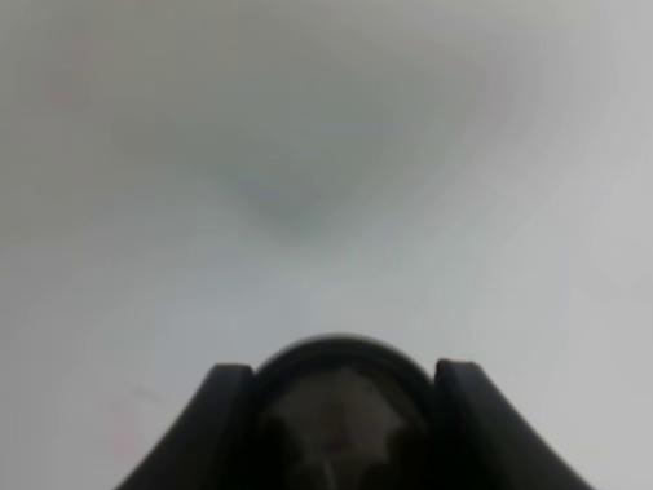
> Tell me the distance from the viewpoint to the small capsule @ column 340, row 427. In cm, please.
10.0 centimeters
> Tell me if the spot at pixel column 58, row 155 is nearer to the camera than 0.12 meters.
no
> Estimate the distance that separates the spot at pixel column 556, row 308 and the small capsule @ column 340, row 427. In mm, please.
121 millimeters
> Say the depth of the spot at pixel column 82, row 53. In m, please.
0.196 meters
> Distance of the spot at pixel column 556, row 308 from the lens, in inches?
8.1 inches
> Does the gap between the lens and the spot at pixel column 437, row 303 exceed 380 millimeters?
no
